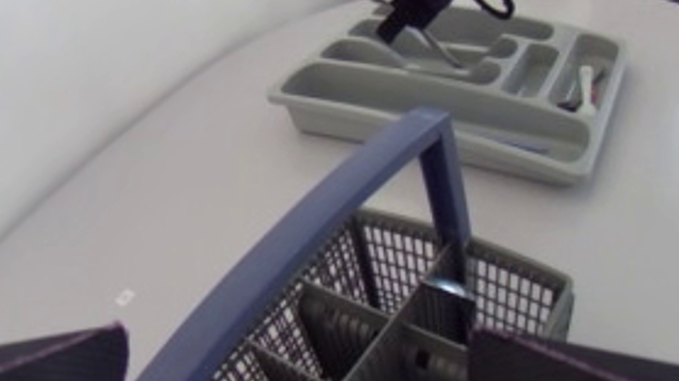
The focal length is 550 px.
<question>Estimate the real-world distance between point <35, 245> and the blue handle seen at <262, 294>.
Options: 1135 mm | 542 mm | 2374 mm | 259 mm</question>
<answer>542 mm</answer>
<question>Compare the depth of point <35, 245> and point <274, 247>. Which is farther?
Options: point <274, 247> | point <35, 245></question>
<answer>point <35, 245></answer>
<question>what is distance between point <274, 247> and point <40, 282>
Options: 262 mm | 474 mm</question>
<answer>474 mm</answer>
<question>I'd like the distance from the camera to the blue handle seen at <262, 294>.
Options: 173 mm | 90 mm</question>
<answer>173 mm</answer>
